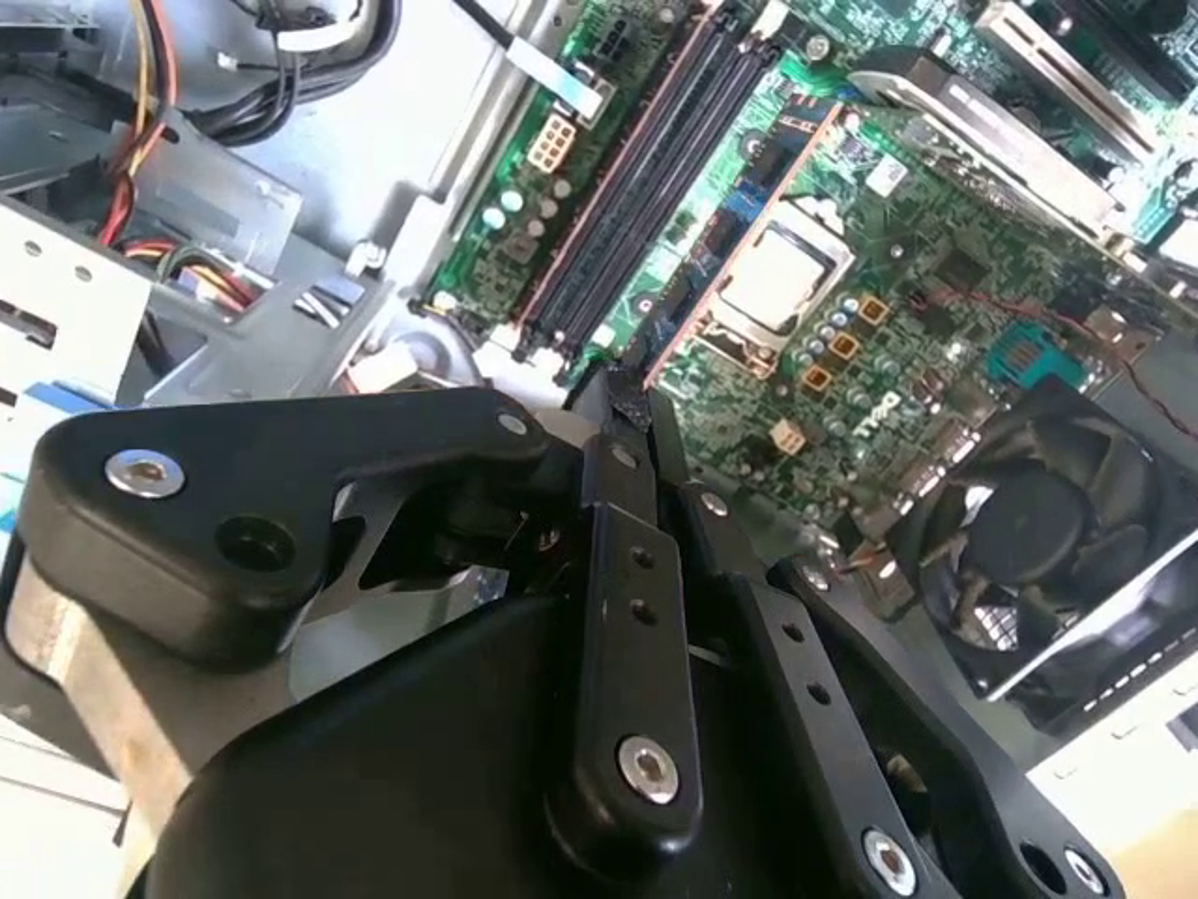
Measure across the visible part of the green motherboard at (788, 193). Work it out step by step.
Actual size ~ 24.3 cm
Edge pixels: (562, 59), (1100, 379)
Size in the image = sqrt((1100 - 562)**2 + (379 - 59)**2) = 626 px
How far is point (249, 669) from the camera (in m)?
0.068
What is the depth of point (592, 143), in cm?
27.9
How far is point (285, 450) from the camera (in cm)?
8.2
